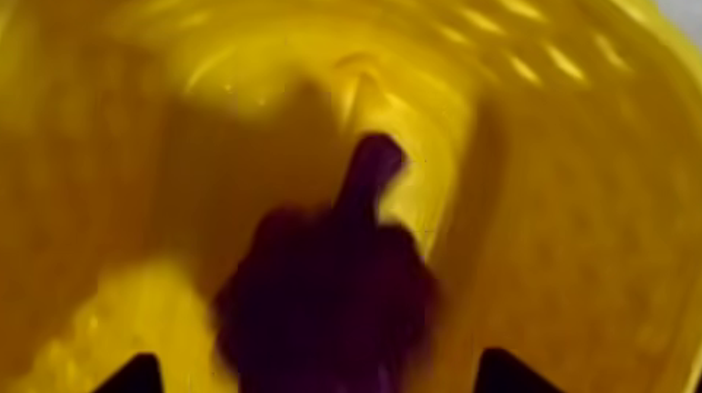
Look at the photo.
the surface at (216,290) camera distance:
223 millimeters
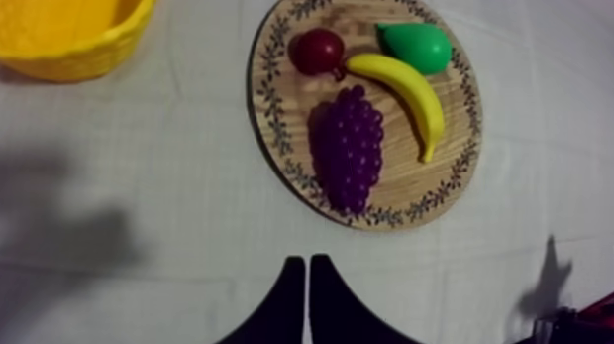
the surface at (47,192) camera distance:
323 millimeters
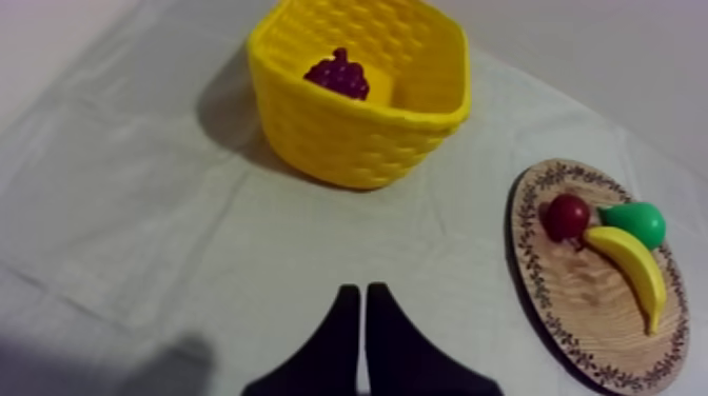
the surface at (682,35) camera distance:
473 millimeters
